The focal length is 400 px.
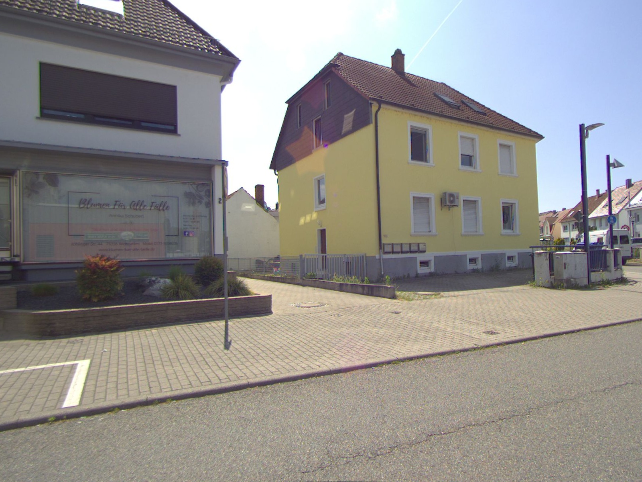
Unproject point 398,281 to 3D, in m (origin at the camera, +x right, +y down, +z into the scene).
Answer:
(2.82, 1.41, 14.14)

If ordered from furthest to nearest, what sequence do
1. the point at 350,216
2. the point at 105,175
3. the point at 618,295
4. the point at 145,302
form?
the point at 350,216 > the point at 105,175 > the point at 618,295 > the point at 145,302

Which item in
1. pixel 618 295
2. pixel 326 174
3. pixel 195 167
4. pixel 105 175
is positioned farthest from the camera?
pixel 326 174

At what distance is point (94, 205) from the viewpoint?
1117 centimetres

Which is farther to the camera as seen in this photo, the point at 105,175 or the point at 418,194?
the point at 418,194

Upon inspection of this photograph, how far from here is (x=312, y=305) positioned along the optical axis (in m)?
9.13

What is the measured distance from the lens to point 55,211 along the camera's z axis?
35.3ft

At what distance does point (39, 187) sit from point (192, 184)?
12.3 feet

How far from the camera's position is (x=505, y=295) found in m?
9.88

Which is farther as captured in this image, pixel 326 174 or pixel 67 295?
pixel 326 174

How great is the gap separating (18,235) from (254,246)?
19634 mm

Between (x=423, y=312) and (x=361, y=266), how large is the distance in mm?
8932

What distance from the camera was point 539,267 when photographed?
41.6 ft

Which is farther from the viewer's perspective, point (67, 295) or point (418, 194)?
point (418, 194)

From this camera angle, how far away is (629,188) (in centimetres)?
6513

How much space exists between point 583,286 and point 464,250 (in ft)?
22.6

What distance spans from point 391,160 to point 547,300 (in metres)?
9.27

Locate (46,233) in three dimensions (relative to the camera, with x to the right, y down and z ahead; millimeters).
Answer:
(-7086, -196, 10691)

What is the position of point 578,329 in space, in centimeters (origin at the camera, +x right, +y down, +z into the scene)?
(449, 149, 661)

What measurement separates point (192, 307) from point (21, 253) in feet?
18.7

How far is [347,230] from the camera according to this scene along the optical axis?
17804 mm

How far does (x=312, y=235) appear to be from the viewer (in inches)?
821

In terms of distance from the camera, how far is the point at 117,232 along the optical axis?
11387 millimetres
